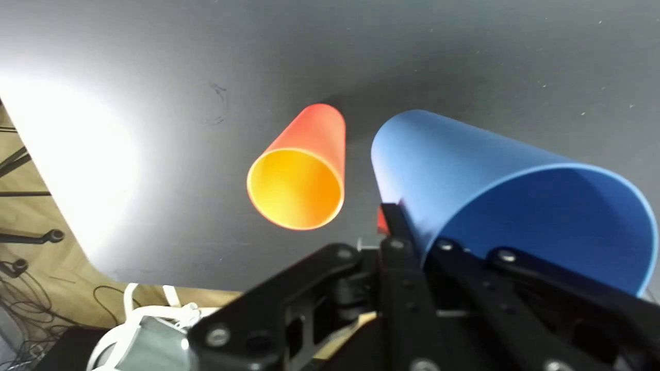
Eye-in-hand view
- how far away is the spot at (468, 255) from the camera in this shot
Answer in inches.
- 4.9 inches.
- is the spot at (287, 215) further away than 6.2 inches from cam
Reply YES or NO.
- YES.
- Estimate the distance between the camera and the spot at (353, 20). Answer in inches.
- 15.8 inches.
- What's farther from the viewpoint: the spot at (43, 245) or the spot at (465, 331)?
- The spot at (43, 245).
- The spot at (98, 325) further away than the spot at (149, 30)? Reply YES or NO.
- YES.
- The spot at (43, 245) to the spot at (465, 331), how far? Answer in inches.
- 91.6 inches.
